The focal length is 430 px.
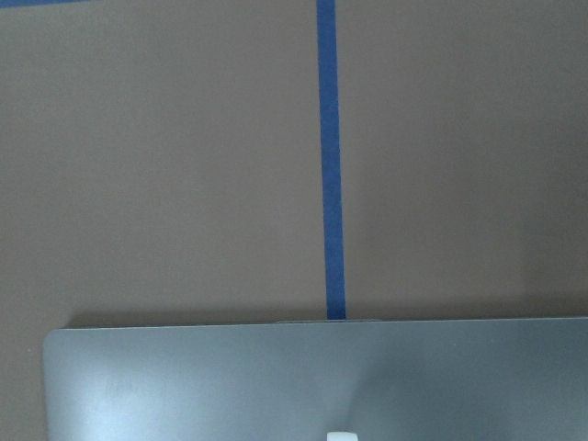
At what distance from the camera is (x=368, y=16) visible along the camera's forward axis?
0.227 m

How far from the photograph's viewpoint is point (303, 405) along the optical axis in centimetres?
22.0

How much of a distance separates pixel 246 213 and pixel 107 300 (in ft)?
0.304

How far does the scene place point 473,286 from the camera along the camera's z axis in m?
0.224

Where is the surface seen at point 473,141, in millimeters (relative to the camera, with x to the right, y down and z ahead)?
(94, -42, 223)

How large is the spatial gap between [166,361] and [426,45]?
0.216 meters

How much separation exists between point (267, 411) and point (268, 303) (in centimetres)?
5.5

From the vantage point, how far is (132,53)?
237 mm

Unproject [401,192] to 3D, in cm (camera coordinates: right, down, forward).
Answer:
(5.7, -1.6, 22.6)

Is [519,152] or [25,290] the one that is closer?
[519,152]

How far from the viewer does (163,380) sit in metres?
0.226

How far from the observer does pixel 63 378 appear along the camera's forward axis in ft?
0.755

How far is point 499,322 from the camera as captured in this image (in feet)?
0.700

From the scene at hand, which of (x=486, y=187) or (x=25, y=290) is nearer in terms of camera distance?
(x=486, y=187)

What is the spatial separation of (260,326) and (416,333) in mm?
80

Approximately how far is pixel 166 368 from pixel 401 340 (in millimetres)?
124

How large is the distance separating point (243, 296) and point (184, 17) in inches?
6.16

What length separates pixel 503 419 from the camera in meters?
0.212

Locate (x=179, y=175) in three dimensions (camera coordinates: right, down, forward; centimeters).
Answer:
(-6.3, -2.6, 23.6)

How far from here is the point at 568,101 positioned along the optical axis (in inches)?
8.62
